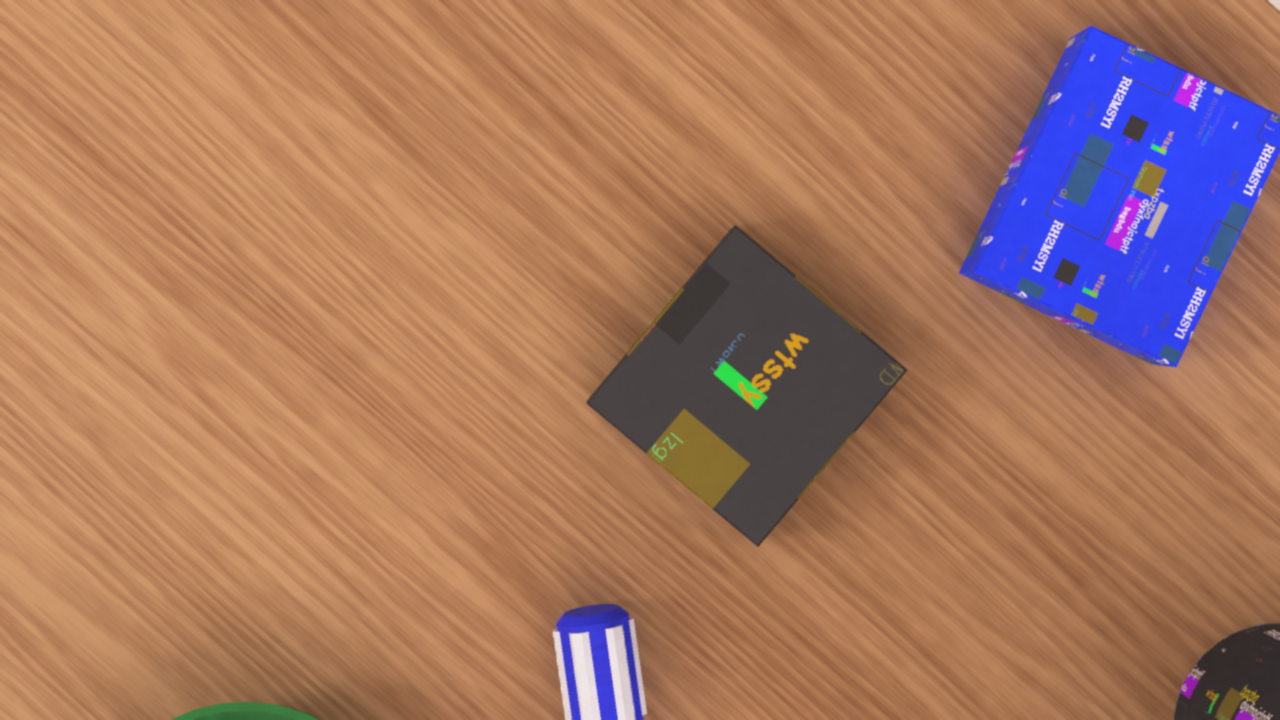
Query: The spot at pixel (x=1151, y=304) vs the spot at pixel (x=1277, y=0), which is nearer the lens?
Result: The spot at pixel (x=1151, y=304)
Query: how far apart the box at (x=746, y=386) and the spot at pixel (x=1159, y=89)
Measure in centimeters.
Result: 17.1 centimeters
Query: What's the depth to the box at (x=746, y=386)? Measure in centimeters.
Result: 56.0 centimeters
